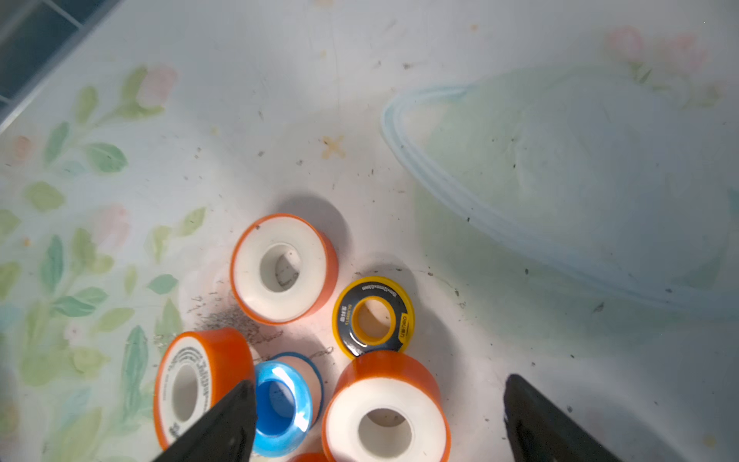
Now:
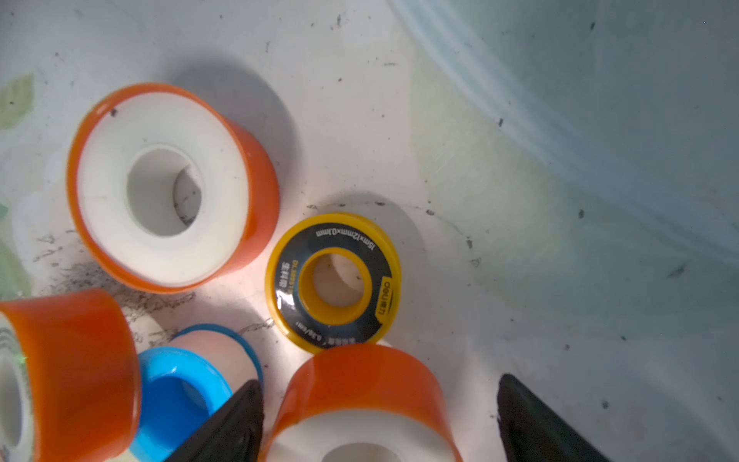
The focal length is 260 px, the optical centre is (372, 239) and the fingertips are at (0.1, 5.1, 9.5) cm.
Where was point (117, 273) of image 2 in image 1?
[249, 314]
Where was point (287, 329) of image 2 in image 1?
[343, 348]
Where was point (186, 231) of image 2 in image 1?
[289, 289]
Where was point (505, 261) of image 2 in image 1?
[481, 304]
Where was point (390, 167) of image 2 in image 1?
[404, 247]
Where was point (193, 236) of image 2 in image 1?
[292, 291]
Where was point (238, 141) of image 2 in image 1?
[321, 239]
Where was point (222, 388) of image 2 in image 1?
[303, 388]
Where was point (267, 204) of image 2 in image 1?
[332, 272]
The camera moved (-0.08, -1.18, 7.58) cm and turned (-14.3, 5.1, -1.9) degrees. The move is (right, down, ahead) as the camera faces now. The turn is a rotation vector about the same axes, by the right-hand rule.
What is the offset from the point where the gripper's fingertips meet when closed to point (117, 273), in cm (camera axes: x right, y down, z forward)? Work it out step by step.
In image 1: (249, 314)
Lens distortion: small
Without the rotation = (249, 314) rotated by (14.3, -5.1, 1.9) degrees = (223, 245)
Shift in x = 223 - 117 = 106 px
Pixels from centre = 223 - 372 = -149 px
Depth = (focal length * move right - pixels from centre * move ahead) / shift = (260 * (-0.08) - (-149) * 7.58) / 106 = (-20.8 - (-1129.42)) / 106 = 1108.62 / 106 = 10.5 cm
Right of the camera = (x - centre x) * depth / focal length = (117 - 372) * 10.5 / 260 = -10.3 cm
Down from the camera = (y - centre y) * depth / focal length = (273 - 239) * 10.5 / 260 = 1.4 cm
Offset = (right, down, depth) - fingertips = (-10.3, 1.4, 10.5) - (0.1, 5.1, 9.5) = (-10.4, -3.7, 1.0) cm
Between the fingers? no
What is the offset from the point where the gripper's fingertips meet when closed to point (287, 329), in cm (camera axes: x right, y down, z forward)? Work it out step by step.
In image 1: (343, 348)
Lens distortion: small, but non-square pixels can throw off triangulation
Depth by eye ~ 10.7 cm
Right of the camera ~ -3.5 cm
Down from the camera ~ 3.5 cm
Offset = (right, down, depth) - fingertips = (-3.5, 3.5, 10.7) - (0.1, 5.1, 9.5) = (-3.6, -1.6, 1.2) cm
Between the fingers? no
